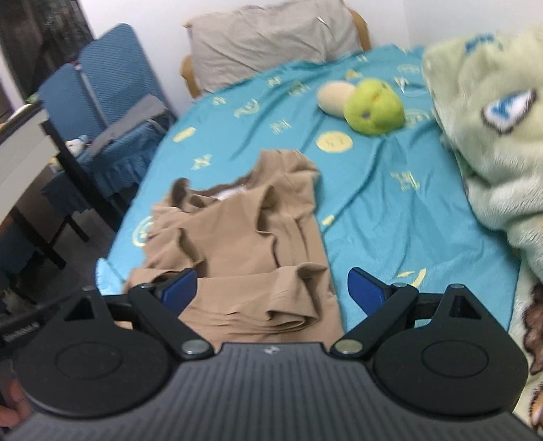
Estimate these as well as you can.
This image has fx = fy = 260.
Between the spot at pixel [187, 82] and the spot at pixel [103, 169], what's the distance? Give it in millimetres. 532
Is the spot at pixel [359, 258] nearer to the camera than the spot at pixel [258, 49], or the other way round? spot at pixel [359, 258]
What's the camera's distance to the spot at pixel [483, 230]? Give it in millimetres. 249
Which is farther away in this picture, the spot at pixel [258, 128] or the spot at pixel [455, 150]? spot at pixel [258, 128]
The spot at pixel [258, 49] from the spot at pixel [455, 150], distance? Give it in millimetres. 816
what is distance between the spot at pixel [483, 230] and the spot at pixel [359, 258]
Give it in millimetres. 174
